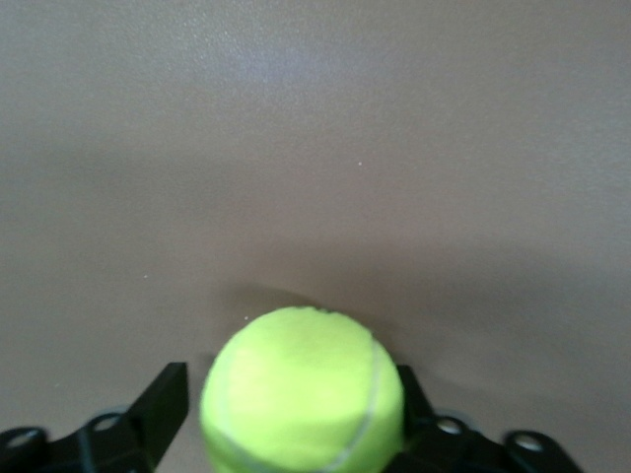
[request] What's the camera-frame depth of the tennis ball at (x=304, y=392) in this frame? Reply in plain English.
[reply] 0.116 m, roughly.
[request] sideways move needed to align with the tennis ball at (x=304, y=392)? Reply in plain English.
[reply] Something like 0.006 m right.
